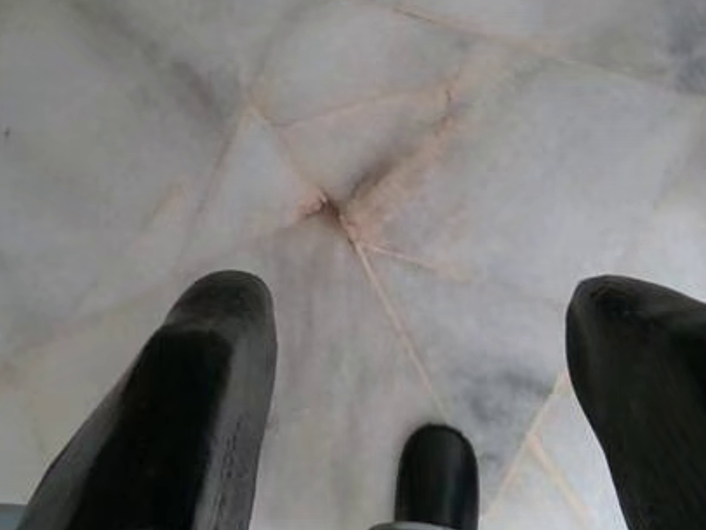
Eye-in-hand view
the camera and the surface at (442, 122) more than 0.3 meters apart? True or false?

true

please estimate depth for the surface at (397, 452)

roughly 0.652 meters

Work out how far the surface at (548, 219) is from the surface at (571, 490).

roughly 0.242 meters

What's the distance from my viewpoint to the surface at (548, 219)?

roughly 0.668 meters

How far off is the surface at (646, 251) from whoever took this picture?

roughly 0.657 meters

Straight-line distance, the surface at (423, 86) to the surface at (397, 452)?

roughly 0.353 meters

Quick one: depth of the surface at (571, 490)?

roughly 0.629 meters

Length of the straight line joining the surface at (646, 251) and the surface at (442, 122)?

roughly 0.223 meters

